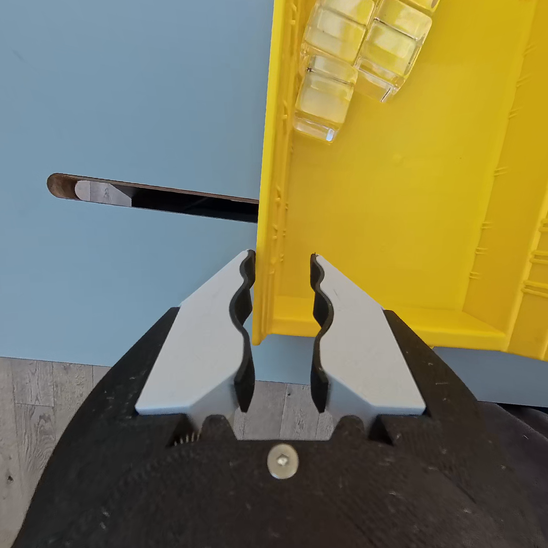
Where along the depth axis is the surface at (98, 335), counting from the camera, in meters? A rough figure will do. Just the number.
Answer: 0.26
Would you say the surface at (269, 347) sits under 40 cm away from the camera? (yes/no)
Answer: Yes
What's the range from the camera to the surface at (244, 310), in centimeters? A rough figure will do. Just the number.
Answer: 10
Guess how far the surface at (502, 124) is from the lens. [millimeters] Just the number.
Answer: 221
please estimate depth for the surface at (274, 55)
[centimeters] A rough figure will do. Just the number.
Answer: 13
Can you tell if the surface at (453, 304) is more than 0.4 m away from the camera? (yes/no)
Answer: No
